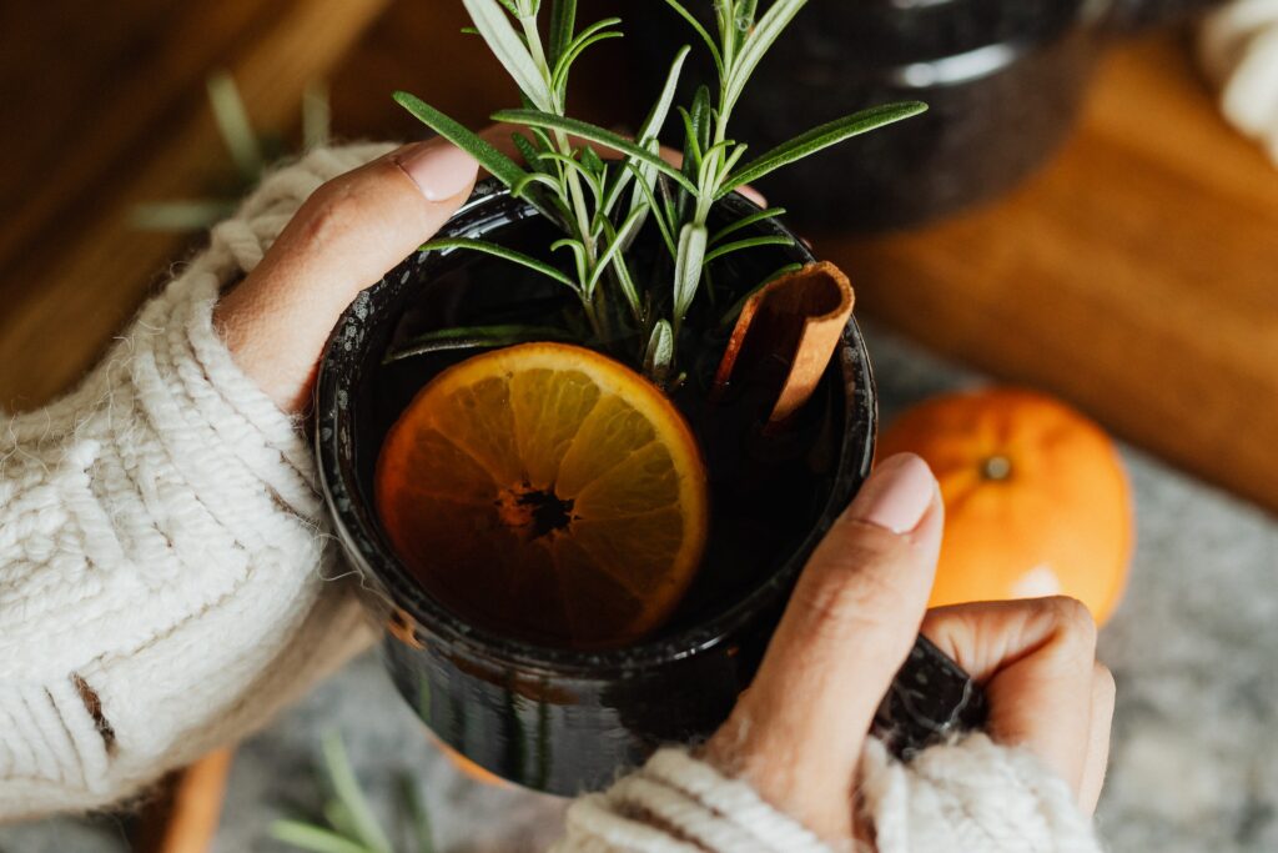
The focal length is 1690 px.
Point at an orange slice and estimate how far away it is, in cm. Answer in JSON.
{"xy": [546, 493], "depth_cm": 27.6}
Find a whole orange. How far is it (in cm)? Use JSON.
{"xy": [1021, 497], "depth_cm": 37.1}
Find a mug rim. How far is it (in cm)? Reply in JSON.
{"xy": [518, 647], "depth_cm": 24.2}
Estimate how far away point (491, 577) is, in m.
0.268
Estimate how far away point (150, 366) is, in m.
0.267
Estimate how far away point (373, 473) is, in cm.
26.7
